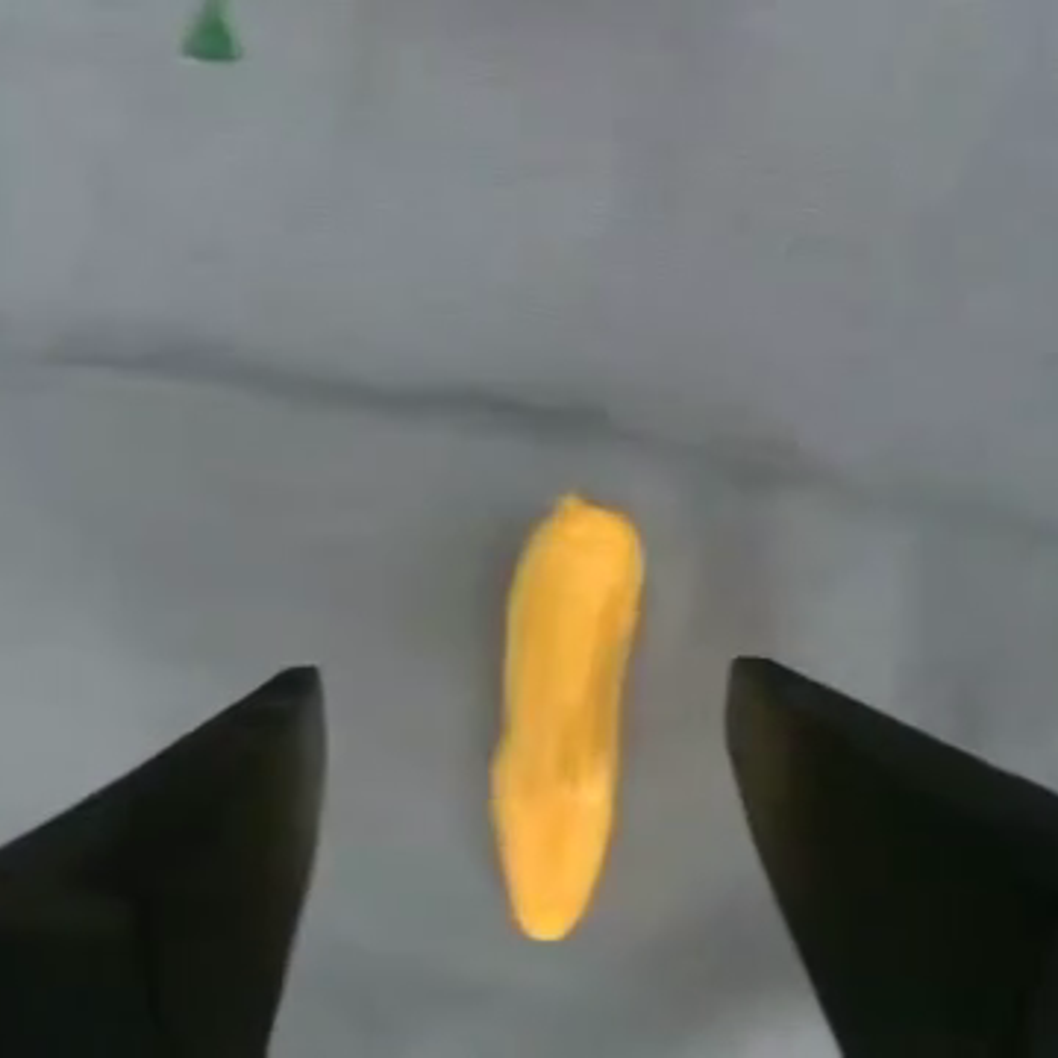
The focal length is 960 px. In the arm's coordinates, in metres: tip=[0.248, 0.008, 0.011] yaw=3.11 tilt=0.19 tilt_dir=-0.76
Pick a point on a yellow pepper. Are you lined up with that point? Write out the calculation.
Yellow pepper: at (562, 715)
Going straight down, the gripper lands at: (526, 669)
Error right in the picture ≈ 0.004 m
Error up in the picture ≈ -0.006 m
Picture right, in the arm's axes = (cos(yaw), sin(yaw)) = (cos(3.11), sin(3.11)) = (-1.000, 0.032)
Picture up, in the arm's axes = (-sin(yaw), cos(yaw)) = (-0.032, -1.000)
Move = error right × picture right + error up × picture up = 0.004 × (-1.000, 0.032) + (-0.006) × (-0.032, -1.000) = (-0.004, 0.006) m
Goal = tip + move = (0.248, 0.008) + (-0.004, 0.006) = (0.244, 0.014) m
Distance to move = √((-0.004)² + 0.006²) = 0.007 m
Lined up (within 0.02 m)? 0.007 < 0.02, so yes
